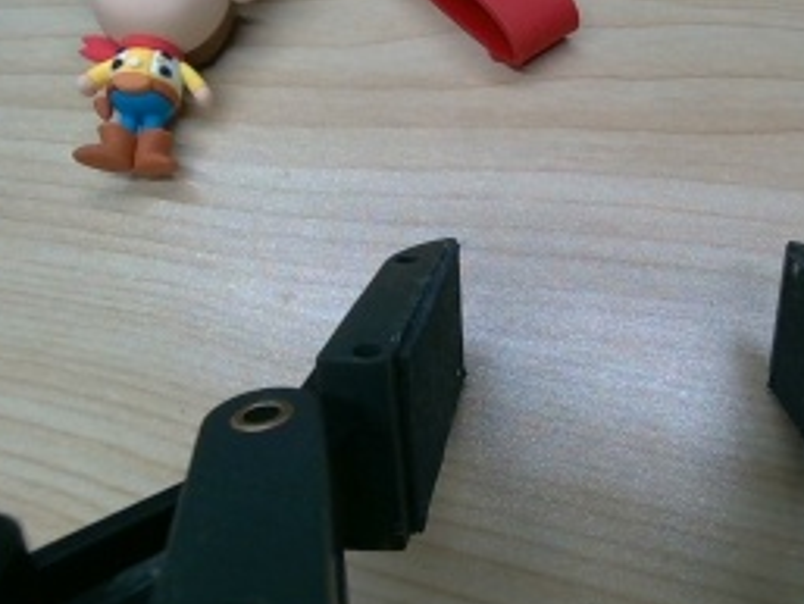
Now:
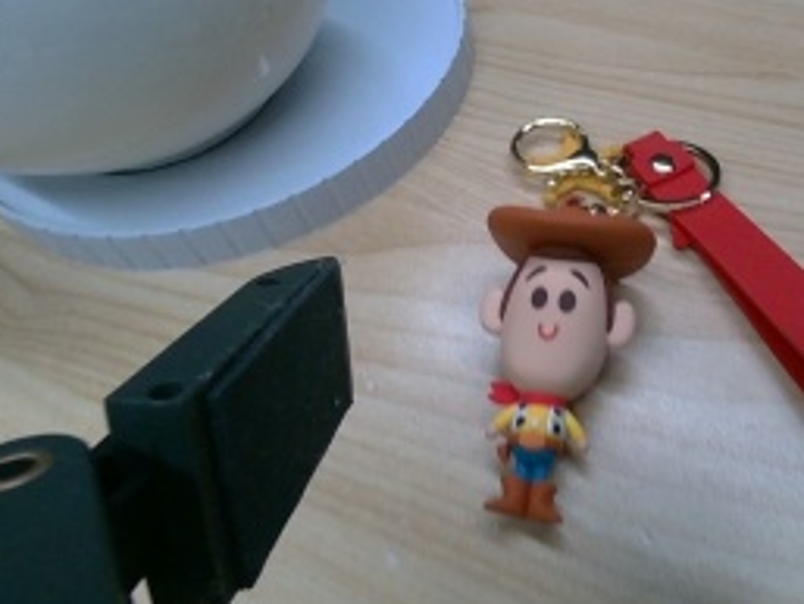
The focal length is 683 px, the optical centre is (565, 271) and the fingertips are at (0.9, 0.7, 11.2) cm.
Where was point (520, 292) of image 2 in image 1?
out of view
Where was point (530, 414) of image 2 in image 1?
[129, 56]
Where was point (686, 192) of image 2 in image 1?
out of view
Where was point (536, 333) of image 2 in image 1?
out of view
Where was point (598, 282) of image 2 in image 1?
out of view
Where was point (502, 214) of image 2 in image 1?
out of view
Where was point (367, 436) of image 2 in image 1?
out of view
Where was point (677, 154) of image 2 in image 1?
out of view
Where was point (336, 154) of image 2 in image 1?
out of view
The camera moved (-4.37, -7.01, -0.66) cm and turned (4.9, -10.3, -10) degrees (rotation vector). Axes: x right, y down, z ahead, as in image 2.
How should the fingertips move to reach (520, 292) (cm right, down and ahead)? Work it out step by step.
Match in image 1: out of view, so can't triangulate
Depth ≈ 15.3 cm
Right of the camera = (x − centre x) × depth ÷ focal length = (520 − 565) × 15.3 ÷ 683 = -1.0 cm
Down from the camera = (y − centre y) × depth ÷ focal length = (292 − 271) × 15.3 ÷ 683 = 0.5 cm
Offset = (right, down, depth) − fingertips = (-1.0, 0.5, 15.3) − (0.9, 0.7, 11.2) = (-1.9, -0.2, 4.1) cm
Between the fingers? no
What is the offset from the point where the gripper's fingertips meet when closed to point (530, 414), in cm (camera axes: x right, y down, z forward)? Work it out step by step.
Match in image 1: (129, 56)
Lens distortion: small
Corrected for the turn = (129, 56) rotated by (-4.9, 10.3, 10) degrees = (326, 80)
Parallax in y = 80 − 414 = -334 px
Pixels from centre = 80 − 271 = -191 px
Depth = (focal length × move down − pixels from centre × move ahead) ÷ parallax = (683 × (-7.01) − (-191) × (-0.66)) ÷ (-334) = (-4787.83 − 126.06) ÷ (-334) = -4913.89 ÷ (-334) = 14.7 cm
Right of the camera = (x − centre x) × depth ÷ focal length = (530 − 565) × 14.7 ÷ 683 = -0.8 cm
Down from the camera = (y − centre y) × depth ÷ focal length = (414 − 271) × 14.7 ÷ 683 = 3.1 cm
Offset = (right, down, depth) − fingertips = (-0.8, 3.1, 14.7) − (0.9, 0.7, 11.2) = (-1.7, 2.4, 3.5) cm
Between the fingers? no
